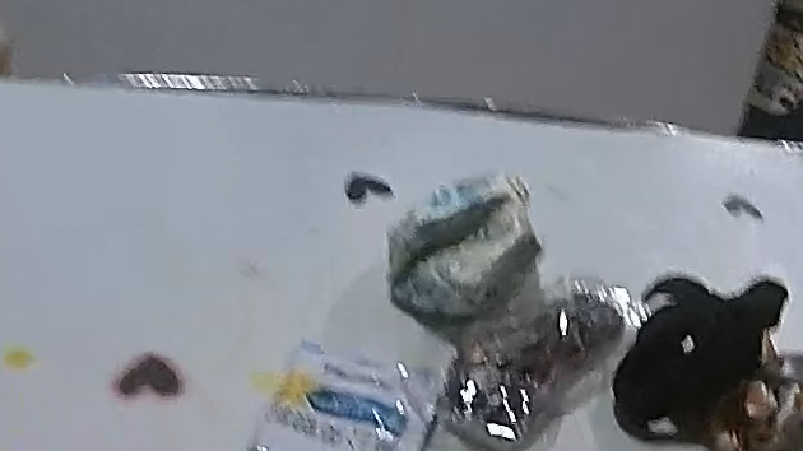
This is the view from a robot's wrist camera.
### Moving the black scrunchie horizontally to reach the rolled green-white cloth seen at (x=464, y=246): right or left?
left

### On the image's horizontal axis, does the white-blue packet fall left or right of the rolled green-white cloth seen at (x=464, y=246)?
left

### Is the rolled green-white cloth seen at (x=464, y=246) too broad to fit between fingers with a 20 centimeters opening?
no

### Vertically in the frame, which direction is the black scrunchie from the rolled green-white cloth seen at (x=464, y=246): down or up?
down

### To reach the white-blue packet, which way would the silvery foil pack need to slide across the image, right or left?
left

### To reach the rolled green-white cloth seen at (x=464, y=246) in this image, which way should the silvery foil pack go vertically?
up

